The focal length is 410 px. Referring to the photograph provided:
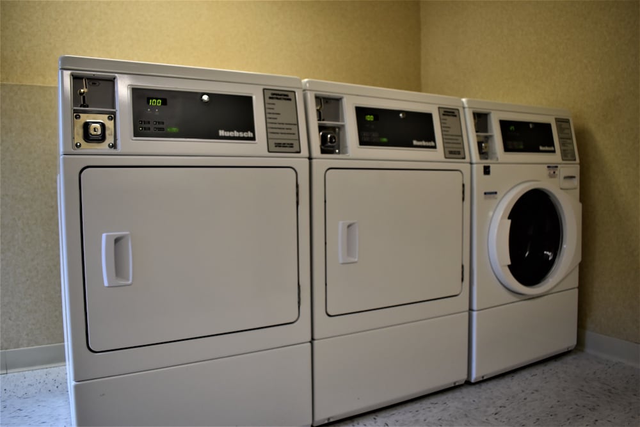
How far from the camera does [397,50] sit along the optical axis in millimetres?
3322

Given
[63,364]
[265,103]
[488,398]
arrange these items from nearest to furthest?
1. [265,103]
2. [488,398]
3. [63,364]

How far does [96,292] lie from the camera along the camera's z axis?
1.33 metres

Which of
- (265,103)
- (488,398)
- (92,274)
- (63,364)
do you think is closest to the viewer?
(92,274)

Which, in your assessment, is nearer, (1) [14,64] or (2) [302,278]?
(2) [302,278]

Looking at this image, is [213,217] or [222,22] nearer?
[213,217]

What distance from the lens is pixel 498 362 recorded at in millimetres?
2098

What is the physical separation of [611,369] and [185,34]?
3081mm

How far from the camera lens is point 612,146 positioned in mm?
2303

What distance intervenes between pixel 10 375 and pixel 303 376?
1655 mm

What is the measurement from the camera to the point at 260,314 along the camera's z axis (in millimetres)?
1562

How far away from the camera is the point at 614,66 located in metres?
2.24

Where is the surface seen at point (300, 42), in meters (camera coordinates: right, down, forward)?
(-0.14, -1.20, 2.86)

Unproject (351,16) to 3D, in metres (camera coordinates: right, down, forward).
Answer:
(0.23, -1.48, 3.07)

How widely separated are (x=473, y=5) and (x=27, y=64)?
2.88 m

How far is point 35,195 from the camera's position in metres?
2.16

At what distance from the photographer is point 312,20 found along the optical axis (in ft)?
9.52

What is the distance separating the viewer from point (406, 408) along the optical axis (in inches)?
72.7

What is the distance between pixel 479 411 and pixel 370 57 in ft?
8.26

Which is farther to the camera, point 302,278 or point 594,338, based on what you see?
point 594,338

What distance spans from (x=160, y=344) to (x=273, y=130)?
0.88 metres

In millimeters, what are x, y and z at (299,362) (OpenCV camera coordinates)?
(-83, 591, 1625)

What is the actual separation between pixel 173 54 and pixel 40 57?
68 cm
